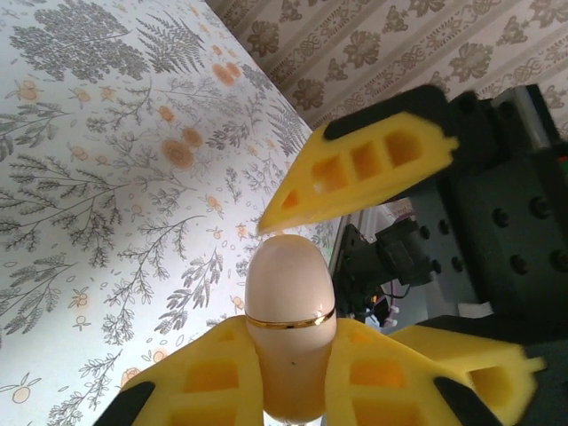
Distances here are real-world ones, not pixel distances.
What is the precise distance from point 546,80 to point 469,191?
0.655m

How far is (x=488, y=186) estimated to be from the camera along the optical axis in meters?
0.116

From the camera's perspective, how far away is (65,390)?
8.54 inches

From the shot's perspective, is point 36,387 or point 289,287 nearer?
point 289,287

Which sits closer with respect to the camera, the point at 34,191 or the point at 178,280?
the point at 34,191

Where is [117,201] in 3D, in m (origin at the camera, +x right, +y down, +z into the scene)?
(-0.151, -0.010, 0.306)

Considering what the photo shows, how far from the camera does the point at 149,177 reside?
0.344 m

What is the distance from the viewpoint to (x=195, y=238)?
352 mm

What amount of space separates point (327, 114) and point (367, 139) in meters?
0.659

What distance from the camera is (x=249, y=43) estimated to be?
69.8 cm

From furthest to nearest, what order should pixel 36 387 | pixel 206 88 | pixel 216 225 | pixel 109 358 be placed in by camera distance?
pixel 206 88 > pixel 216 225 > pixel 109 358 > pixel 36 387

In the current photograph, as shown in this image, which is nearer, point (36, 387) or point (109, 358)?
point (36, 387)

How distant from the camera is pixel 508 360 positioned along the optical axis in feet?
0.306

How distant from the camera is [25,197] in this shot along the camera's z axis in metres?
0.252

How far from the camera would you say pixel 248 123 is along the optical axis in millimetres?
529

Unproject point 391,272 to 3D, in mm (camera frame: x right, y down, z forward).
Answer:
(148, 84, 489)

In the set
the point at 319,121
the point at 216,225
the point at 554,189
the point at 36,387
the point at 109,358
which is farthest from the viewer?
the point at 319,121

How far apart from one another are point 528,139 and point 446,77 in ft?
2.026

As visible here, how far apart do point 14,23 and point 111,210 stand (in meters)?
0.197

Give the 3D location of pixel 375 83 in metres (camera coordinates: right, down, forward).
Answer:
(0.174, -0.255, 0.676)

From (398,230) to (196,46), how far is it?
0.404 metres

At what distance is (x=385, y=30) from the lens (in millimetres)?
623
